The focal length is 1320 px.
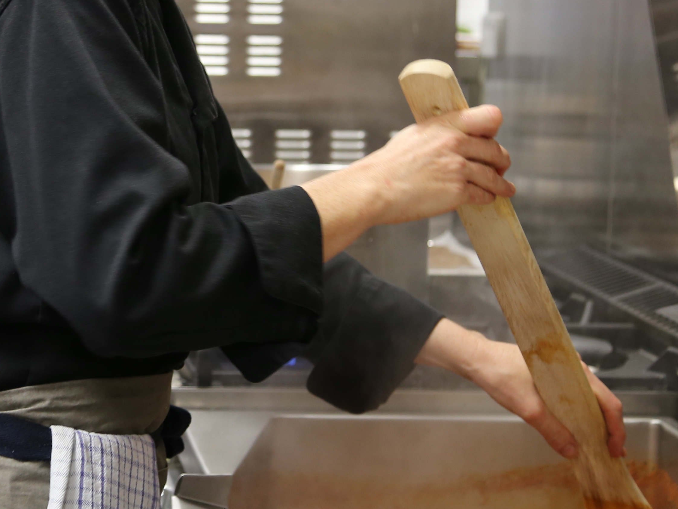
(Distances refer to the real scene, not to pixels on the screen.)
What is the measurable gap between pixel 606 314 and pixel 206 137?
1.17m

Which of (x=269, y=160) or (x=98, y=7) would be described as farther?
(x=269, y=160)

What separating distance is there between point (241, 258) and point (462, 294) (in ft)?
3.82

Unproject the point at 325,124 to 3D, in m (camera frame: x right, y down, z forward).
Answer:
(-0.02, -0.21, 2.09)

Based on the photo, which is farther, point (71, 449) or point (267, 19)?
point (267, 19)

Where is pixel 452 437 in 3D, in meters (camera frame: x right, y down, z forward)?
(0.14, 0.23, 1.72)

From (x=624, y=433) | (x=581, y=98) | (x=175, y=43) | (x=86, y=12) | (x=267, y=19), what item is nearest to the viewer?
(x=86, y=12)

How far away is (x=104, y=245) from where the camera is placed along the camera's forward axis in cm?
91

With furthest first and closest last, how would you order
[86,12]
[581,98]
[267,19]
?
[581,98] → [267,19] → [86,12]

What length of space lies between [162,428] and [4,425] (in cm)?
20

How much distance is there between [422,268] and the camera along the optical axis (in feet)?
6.50

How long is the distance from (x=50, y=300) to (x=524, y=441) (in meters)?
0.93

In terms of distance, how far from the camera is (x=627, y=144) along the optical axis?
236 centimetres

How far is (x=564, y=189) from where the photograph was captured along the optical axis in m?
2.64

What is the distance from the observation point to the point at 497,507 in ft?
5.63

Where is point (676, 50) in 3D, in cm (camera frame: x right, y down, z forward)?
(38, -24, 155)

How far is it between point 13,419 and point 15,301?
117 mm

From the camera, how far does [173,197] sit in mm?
927

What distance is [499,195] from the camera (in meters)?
1.12

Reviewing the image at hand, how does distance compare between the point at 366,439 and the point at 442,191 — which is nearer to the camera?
the point at 442,191

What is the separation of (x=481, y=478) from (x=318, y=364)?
0.39m

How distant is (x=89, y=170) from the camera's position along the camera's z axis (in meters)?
0.91

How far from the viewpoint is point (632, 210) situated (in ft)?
7.71
